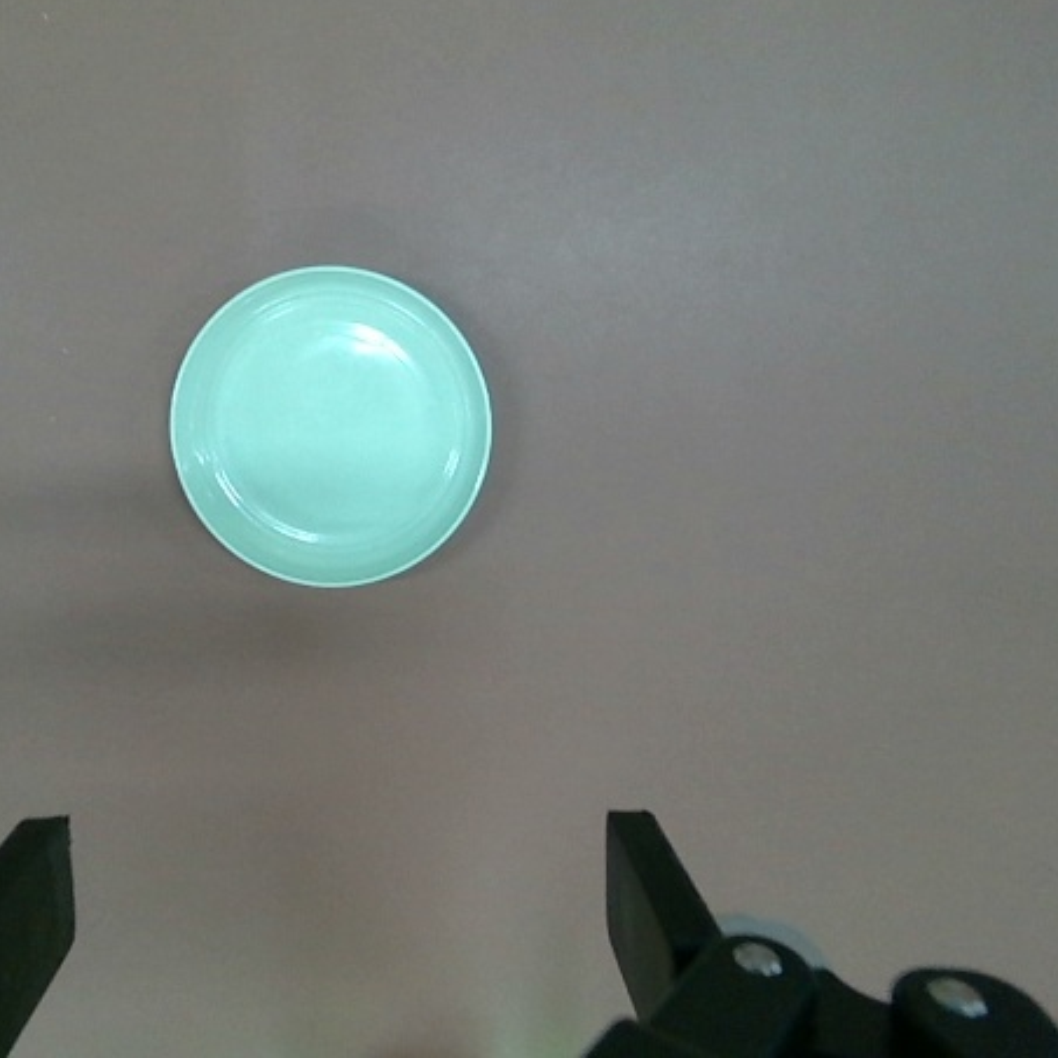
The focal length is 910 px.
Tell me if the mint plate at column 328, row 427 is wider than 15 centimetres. yes
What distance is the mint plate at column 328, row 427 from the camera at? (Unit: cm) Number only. 58
